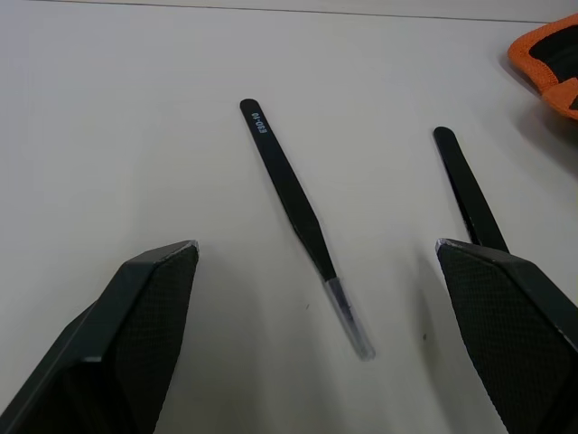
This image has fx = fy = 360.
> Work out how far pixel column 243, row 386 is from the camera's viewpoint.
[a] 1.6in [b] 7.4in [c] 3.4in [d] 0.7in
c
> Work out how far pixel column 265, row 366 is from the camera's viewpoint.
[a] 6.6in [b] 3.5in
b
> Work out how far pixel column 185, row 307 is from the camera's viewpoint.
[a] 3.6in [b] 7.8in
a
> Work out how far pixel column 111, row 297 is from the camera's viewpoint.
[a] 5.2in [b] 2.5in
b
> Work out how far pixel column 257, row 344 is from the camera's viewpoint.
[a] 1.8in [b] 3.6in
b
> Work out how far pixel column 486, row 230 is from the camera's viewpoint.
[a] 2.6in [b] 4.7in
b
